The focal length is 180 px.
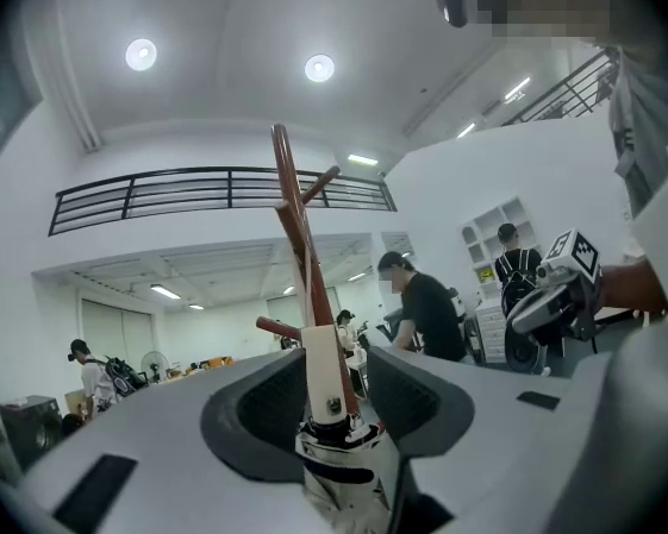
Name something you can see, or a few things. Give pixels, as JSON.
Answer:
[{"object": "folded umbrella", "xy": [323, 372]}]

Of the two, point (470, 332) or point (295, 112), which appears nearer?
point (470, 332)

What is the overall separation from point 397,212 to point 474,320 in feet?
7.878

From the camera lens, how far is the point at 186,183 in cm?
200.1

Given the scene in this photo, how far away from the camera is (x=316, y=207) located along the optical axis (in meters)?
2.668

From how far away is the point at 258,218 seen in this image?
85.31 inches

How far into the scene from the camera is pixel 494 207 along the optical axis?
1.764 m

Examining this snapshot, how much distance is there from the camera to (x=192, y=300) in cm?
460.4

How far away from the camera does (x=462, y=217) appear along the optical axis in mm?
2304

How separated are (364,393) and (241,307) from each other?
5.824 meters

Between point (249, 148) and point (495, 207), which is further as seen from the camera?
point (249, 148)

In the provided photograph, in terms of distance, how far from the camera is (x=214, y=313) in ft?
19.905

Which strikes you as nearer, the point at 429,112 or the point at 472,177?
the point at 472,177

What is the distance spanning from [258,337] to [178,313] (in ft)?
10.608

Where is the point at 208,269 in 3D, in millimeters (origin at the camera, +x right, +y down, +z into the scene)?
(-2265, 57, 2897)

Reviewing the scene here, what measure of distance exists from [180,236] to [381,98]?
16.251 feet

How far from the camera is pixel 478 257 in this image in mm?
2129

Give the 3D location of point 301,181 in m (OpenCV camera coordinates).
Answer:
(-0.550, -1.454, 2.839)
